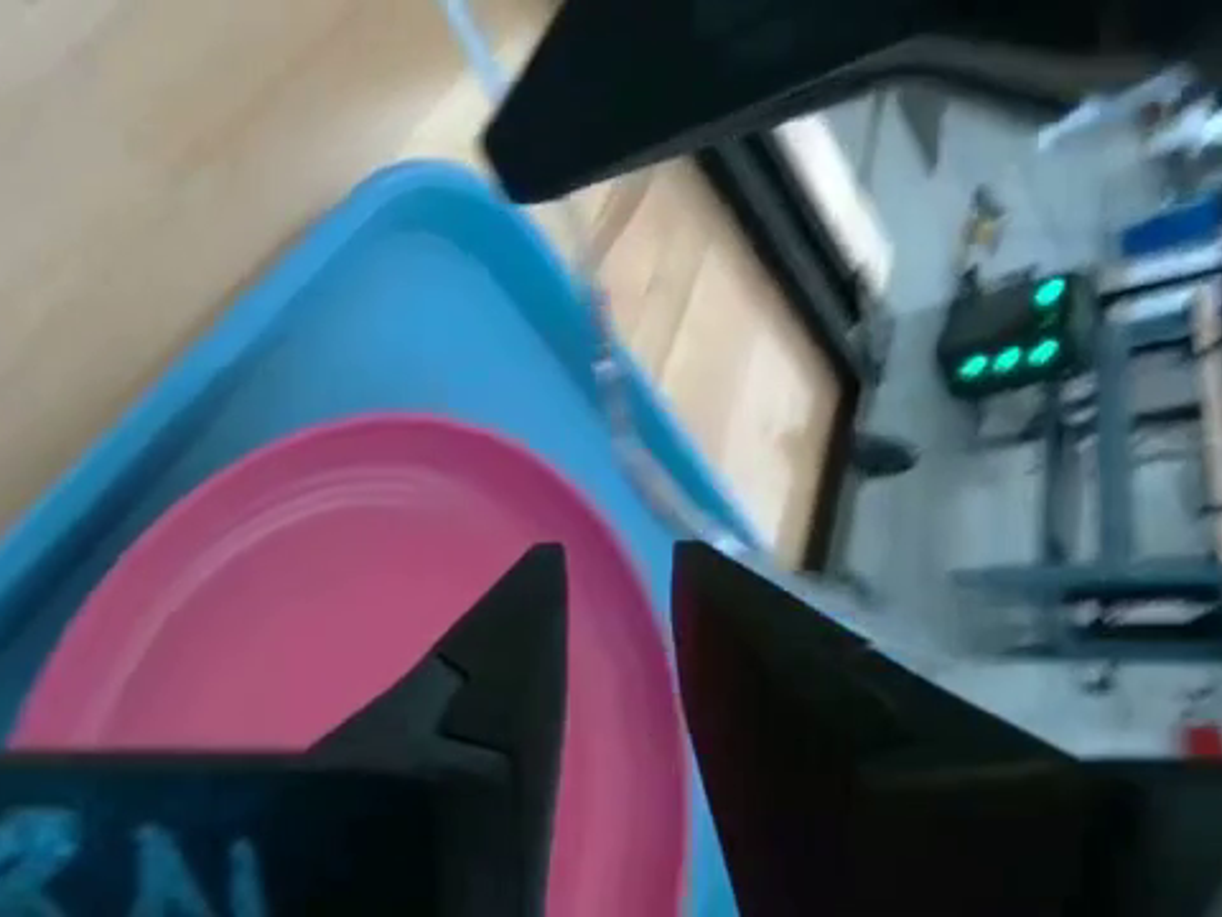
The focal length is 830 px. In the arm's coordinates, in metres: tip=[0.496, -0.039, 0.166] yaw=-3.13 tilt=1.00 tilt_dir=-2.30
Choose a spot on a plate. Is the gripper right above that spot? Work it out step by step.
Plate: at (327, 612)
Where the gripper would land: (148, 656)
Offset right in the picture: about 0.055 m
Offset up in the picture: about 0.016 m
Picture right, in the arm's axes = (cos(yaw), sin(yaw)) = (cos(-3.13), sin(-3.13)) = (-1.000, -0.012)
Picture up, in the arm's axes = (-sin(yaw), cos(yaw)) = (0.012, -1.000)
Move = offset right * picture right + offset up * picture up = 0.055 * (-1.000, -0.012) + 0.016 * (0.012, -1.000) = (-0.055, -0.017) m
Target = tip + move = (0.496, -0.039) + (-0.055, -0.017) = (0.441, -0.056) m
Length of the move = sqrt((-0.055)^2 + (-0.017)^2) = 0.058 m
Lined up (within 0.02 m)? 0.058 >= 0.02, so no
